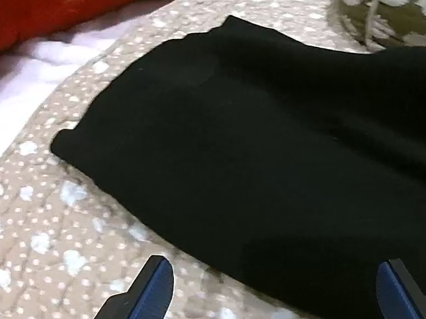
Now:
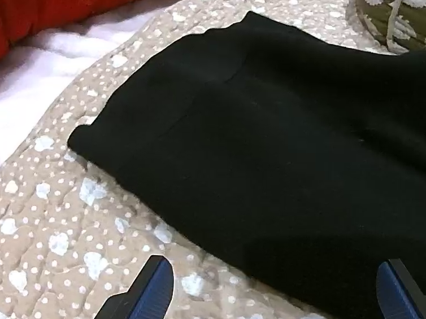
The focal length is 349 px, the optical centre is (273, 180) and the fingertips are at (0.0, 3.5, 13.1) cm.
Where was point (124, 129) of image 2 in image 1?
[103, 133]
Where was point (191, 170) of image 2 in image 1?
[165, 171]
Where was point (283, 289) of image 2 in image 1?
[252, 285]
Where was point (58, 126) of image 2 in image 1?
[42, 131]
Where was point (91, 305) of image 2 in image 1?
[70, 301]
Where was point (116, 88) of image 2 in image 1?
[97, 94]
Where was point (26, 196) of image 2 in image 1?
[11, 199]
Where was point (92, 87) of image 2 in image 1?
[75, 93]
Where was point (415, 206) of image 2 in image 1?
[389, 202]
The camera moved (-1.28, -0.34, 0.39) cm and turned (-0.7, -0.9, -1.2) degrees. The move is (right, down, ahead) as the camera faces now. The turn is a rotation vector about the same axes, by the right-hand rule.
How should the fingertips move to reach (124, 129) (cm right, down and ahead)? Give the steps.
In image 1: (103, 133)
Lens distortion: too large to triangulate
Depth ≈ 19.9 cm
Right of the camera ≈ -9.2 cm
Down from the camera ≈ -3.1 cm
From the fingertips = (right, down, depth) - fingertips = (-9.2, -3.1, 19.9) - (0.0, 3.5, 13.1) = (-9.2, -6.6, 6.8) cm
Would the fingertips close on that exact spot? no
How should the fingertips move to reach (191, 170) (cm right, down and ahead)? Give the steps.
In image 1: (165, 171)
Lens distortion: too large to triangulate
Depth ≈ 18.3 cm
Right of the camera = (x - centre x) · depth / focal length = (191 - 273) · 18.3 / 349 = -4.3 cm
Down from the camera = (y - centre y) · depth / focal length = (170 - 180) · 18.3 / 349 = -0.5 cm
From the fingertips = (right, down, depth) - fingertips = (-4.3, -0.5, 18.3) - (0.0, 3.5, 13.1) = (-4.3, -4.0, 5.2) cm
Would the fingertips close on that exact spot? no
